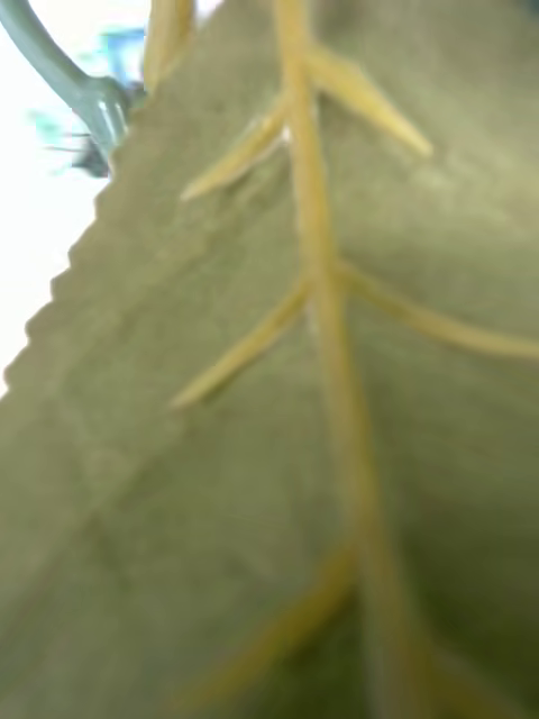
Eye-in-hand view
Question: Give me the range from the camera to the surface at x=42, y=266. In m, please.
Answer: 0.423 meters

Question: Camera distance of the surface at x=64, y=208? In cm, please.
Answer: 39.2 centimeters

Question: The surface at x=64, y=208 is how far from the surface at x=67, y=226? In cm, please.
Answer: 1.6 centimeters

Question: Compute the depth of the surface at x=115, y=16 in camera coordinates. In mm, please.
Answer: 324 millimeters

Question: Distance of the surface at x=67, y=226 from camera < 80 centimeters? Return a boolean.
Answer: true

